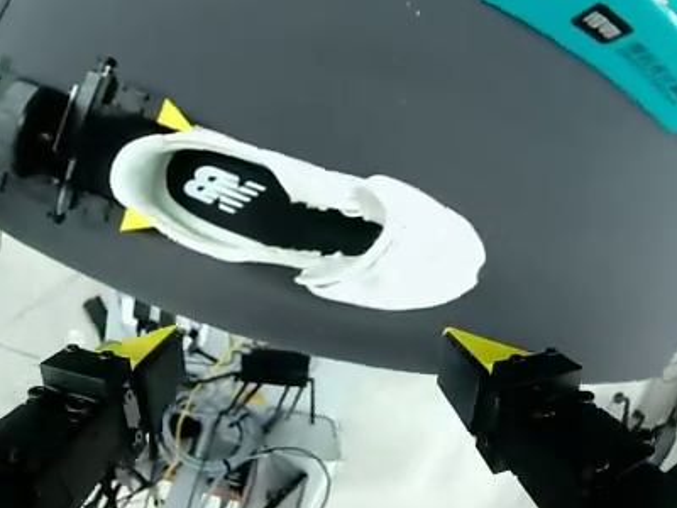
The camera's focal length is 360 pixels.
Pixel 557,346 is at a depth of 38 cm.
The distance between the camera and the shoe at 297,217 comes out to 28 cm.
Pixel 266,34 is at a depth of 28 cm.
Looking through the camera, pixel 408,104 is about 31 cm away.
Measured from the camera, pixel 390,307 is 30 cm away.
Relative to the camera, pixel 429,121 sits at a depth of 31 cm.
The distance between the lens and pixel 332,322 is 34 cm.
